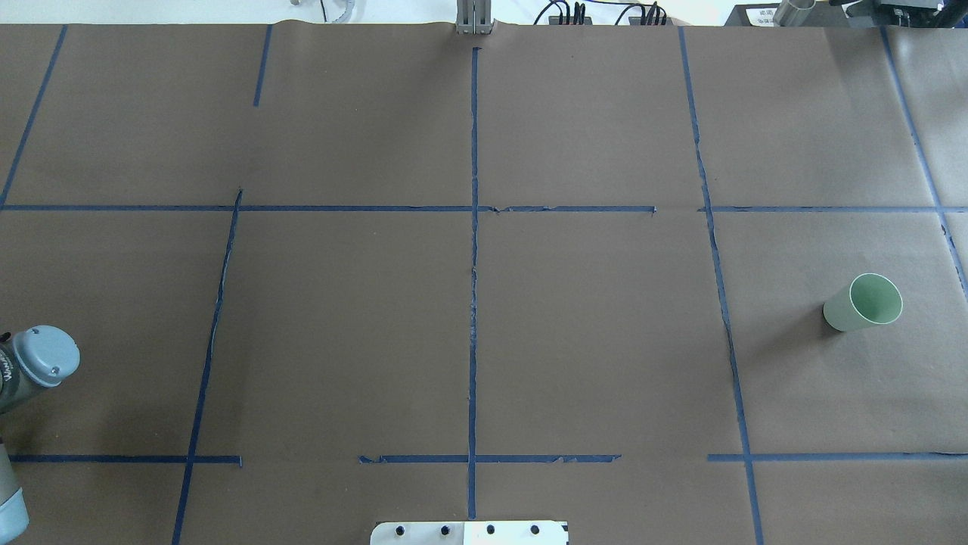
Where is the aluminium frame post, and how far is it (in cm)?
(473, 17), 99.2 cm
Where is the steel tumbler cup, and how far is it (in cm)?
(787, 14), 107.8 cm
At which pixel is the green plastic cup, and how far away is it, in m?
(870, 300), 0.806 m
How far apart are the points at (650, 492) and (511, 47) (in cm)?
81.4
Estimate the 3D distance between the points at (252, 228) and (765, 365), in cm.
84.9
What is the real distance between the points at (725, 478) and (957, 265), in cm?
53.6
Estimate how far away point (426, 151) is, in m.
0.936
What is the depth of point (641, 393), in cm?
79.0
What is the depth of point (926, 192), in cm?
91.4
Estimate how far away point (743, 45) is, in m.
1.025
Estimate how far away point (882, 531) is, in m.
0.732
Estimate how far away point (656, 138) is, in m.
0.946
